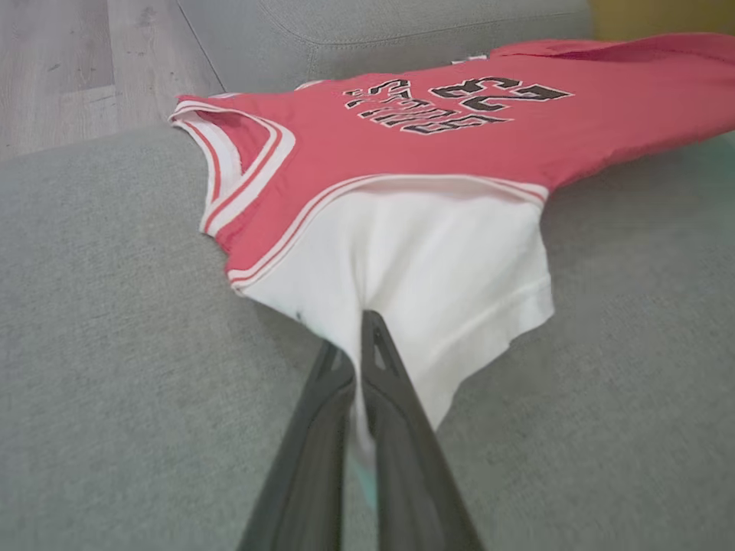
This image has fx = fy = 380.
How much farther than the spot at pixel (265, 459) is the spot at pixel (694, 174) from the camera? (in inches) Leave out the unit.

5.2

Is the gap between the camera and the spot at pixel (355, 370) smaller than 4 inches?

Yes.

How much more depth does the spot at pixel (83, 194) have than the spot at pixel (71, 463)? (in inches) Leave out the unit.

3.5

